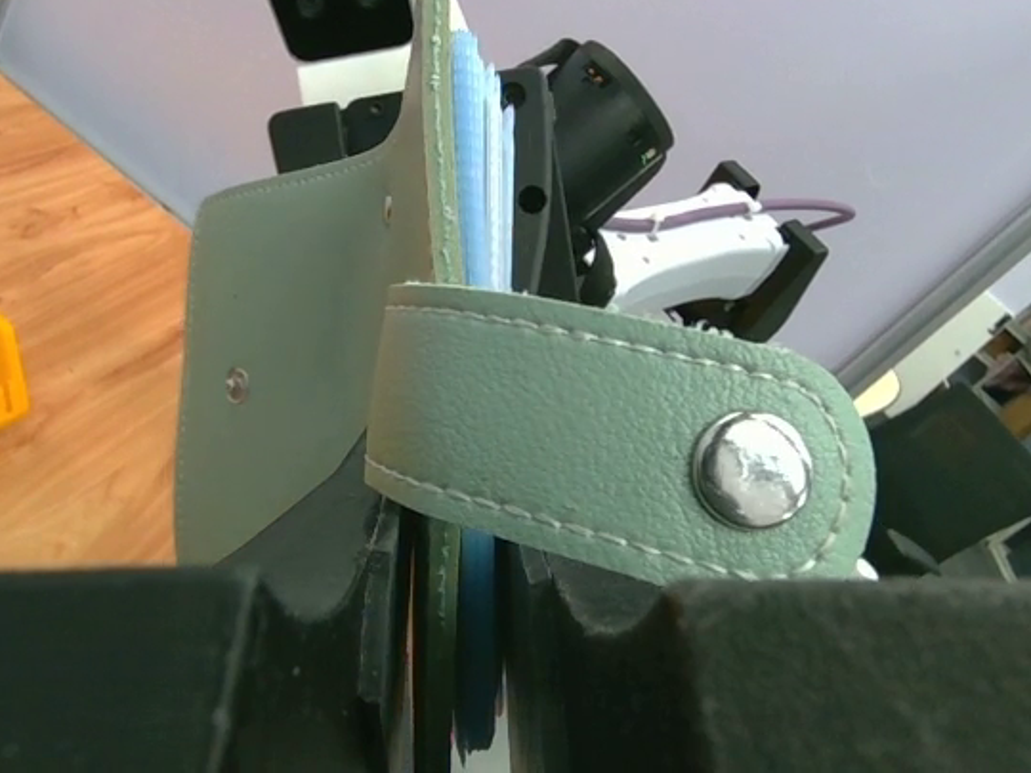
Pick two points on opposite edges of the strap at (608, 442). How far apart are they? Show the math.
True span ≈ 5.5 cm
Opposite edges: (375, 394), (872, 497)
Span in pixels = sqrt((872 - 375)^2 + (497 - 394)^2) = 508 px
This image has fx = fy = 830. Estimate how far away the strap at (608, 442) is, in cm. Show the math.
Depth = focal length * true span / span in pixels = 830 * 5.5 / 508 = 9.0 cm
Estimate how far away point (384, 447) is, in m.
0.098
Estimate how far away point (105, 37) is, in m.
0.951
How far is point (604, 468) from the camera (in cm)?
8.7
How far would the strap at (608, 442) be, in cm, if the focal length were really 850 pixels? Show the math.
Depth = focal length * true span / span in pixels = 850 * 5.5 / 508 = 9.2 cm
